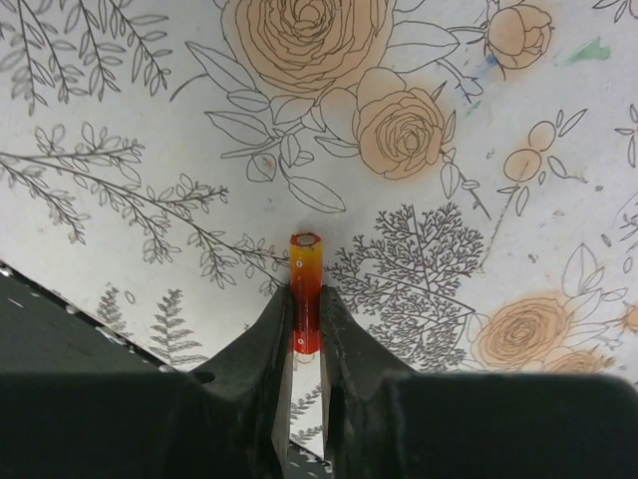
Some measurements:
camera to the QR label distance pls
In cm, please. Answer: Not in the image.
